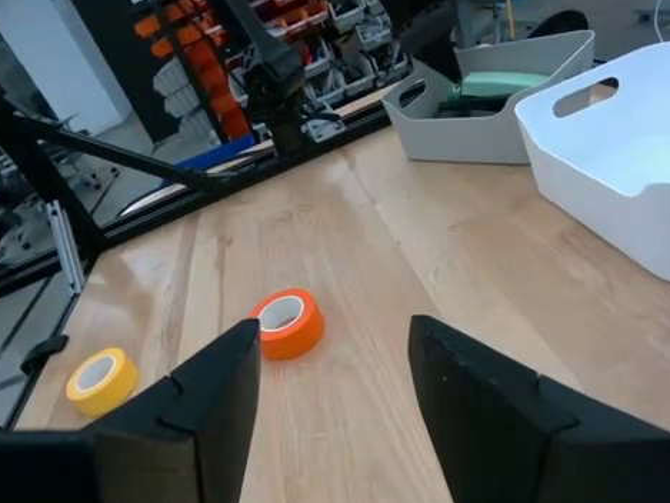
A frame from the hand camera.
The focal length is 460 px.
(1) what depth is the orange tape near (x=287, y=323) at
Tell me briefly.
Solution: 0.394 m from the camera.
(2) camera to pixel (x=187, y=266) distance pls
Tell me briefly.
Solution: About 0.572 m from the camera.
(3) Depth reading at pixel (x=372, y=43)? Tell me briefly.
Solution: 2.217 m from the camera.
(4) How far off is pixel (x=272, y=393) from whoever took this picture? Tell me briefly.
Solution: About 0.351 m.
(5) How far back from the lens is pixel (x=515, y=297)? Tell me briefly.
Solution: Roughly 0.349 m.
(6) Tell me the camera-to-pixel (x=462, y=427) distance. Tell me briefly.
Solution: Approximately 0.082 m.
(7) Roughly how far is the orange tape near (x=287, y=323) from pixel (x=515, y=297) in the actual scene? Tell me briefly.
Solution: Around 0.179 m.
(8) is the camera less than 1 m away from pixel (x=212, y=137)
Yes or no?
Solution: No.
